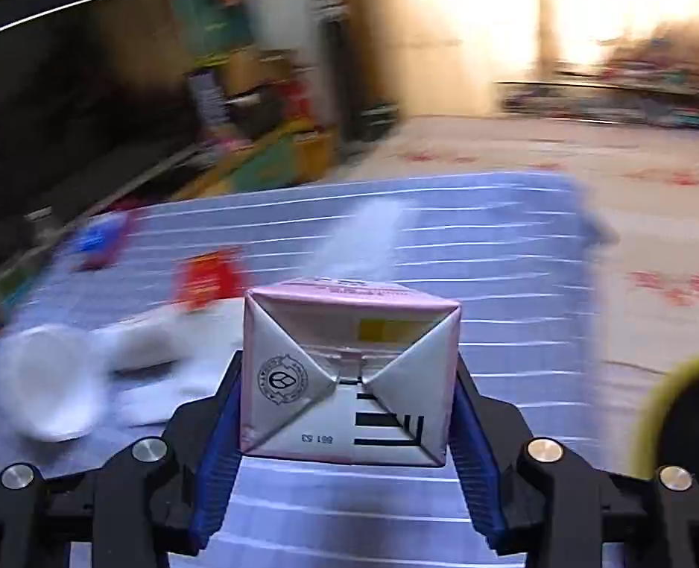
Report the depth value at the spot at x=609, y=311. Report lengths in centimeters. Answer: 100.5cm
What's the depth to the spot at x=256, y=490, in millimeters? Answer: 265mm
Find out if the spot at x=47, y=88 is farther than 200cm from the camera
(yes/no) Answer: no
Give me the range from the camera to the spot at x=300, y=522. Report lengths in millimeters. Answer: 243mm
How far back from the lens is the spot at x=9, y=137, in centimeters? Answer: 126.7cm
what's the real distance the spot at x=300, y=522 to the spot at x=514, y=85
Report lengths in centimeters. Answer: 266.1cm
